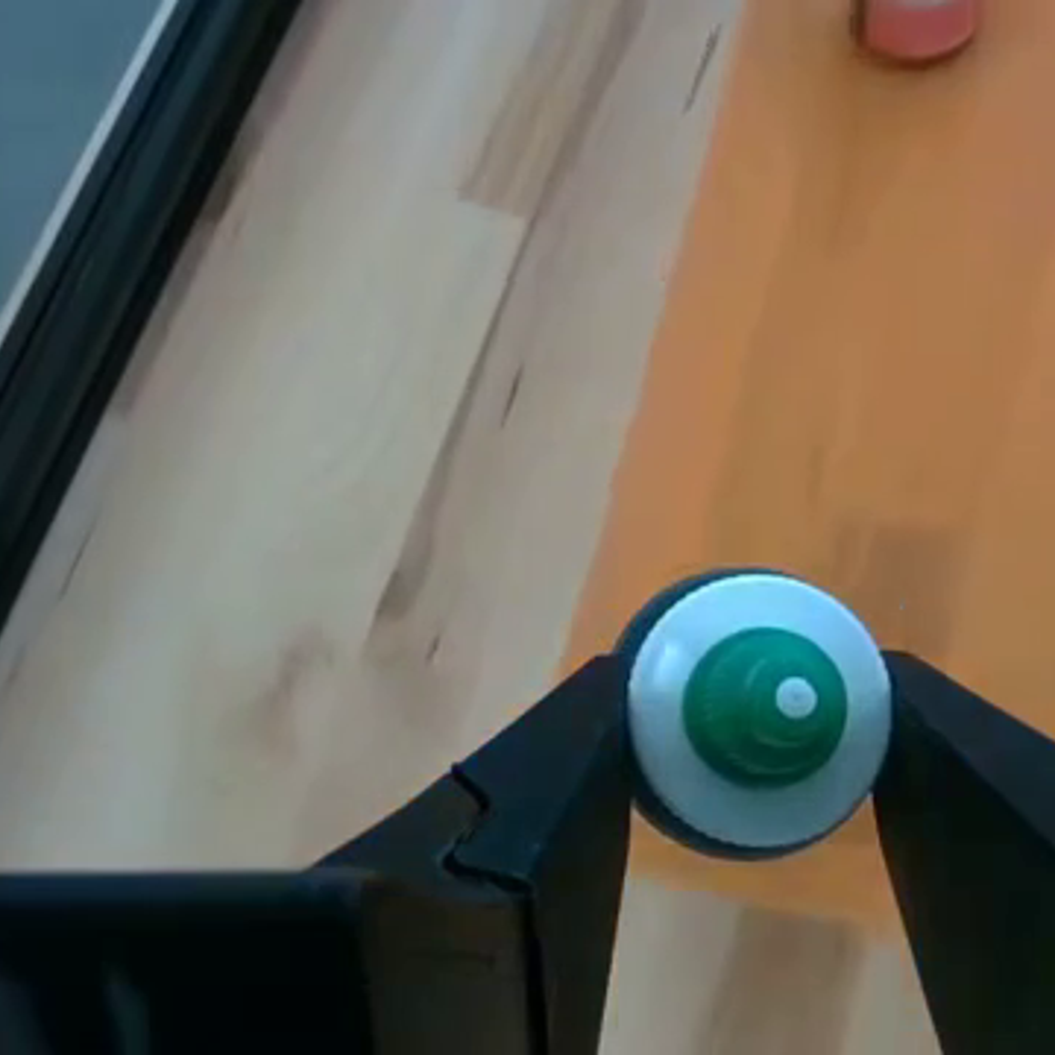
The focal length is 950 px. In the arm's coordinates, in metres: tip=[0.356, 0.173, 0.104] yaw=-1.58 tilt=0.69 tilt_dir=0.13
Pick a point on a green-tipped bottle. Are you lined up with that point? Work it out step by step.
Green-tipped bottle: pixel (754, 713)
Where the gripper would land if lowered vertically: (759, 703)
Gap right in the picture ≈ 0.001 m
Gap up in the picture ≈ -0.005 m
Picture right, in the arm's axes = (cos(yaw), sin(yaw)) = (cos(-1.58), sin(-1.58)) = (-0.009, -1.000)
Picture up, in the arm's axes = (-sin(yaw), cos(yaw)) = (1.000, -0.009)
Move = gap right × picture right + gap up × picture up = 0.001 × (-0.009, -1.000) + (-0.005) × (1.000, -0.009) = (-0.005, -0.001) m
New position = tip + move = (0.356, 0.173) + (-0.005, -0.001) = (0.351, 0.172) m
Distance to move = √((-0.005)² + (-0.001)²) = 0.005 m
Lined up (within 0.02 m)? 0.005 < 0.02, so yes
